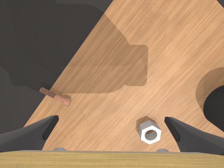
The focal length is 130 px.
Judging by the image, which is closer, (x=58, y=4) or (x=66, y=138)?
(x=58, y=4)

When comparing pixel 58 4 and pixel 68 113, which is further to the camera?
pixel 68 113

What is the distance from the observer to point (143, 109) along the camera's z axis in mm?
132

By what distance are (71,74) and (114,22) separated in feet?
0.198

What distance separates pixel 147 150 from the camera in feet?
0.477

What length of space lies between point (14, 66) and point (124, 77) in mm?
102

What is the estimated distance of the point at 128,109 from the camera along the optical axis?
131mm

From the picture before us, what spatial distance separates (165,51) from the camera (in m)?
0.117

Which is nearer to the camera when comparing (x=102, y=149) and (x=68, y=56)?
(x=68, y=56)

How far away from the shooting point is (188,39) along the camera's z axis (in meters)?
0.115

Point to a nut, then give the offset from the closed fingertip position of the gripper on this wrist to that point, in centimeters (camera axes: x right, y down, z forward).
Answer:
(151, 136), offset (4.2, 2.9, 4.0)

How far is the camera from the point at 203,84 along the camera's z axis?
4.96 inches

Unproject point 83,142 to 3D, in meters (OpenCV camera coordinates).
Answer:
(-0.031, 0.064, 0.141)

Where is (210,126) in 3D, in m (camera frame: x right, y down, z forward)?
(0.106, 0.046, 0.139)

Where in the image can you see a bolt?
(56, 96)

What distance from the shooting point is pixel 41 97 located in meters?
0.127

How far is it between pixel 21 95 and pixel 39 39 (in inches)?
2.27

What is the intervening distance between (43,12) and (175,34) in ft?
0.375

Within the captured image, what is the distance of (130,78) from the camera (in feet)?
0.403
